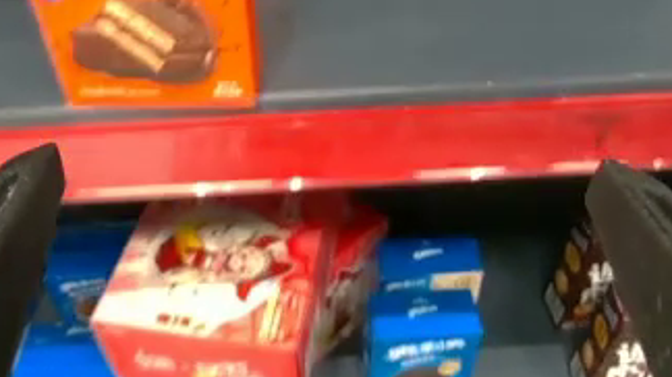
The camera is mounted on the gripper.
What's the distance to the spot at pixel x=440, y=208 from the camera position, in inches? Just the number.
31.5

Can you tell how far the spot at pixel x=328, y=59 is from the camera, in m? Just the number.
0.381

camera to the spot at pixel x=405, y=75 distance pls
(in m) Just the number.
0.370

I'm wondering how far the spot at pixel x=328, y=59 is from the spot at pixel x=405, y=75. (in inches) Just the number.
1.7

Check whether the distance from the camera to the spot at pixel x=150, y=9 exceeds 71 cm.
No

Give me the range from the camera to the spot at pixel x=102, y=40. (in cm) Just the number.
32.2

